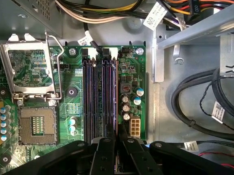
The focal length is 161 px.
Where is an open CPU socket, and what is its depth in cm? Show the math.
Location: (35, 124)
Endpoints: (19, 126), (56, 125)
Size in pixels = √((56 - 19)² + (126 - 125)²) = 37 px
Actual size ≈ 4.1 cm
Depth = focal length × actual size / size in pixels = 161 × 4.1 / 37 = 17.8 cm
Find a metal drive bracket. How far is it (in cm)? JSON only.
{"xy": [201, 29], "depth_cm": 9.7}
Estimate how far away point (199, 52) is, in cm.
18.5
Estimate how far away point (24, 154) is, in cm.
17.7
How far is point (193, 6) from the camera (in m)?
0.145
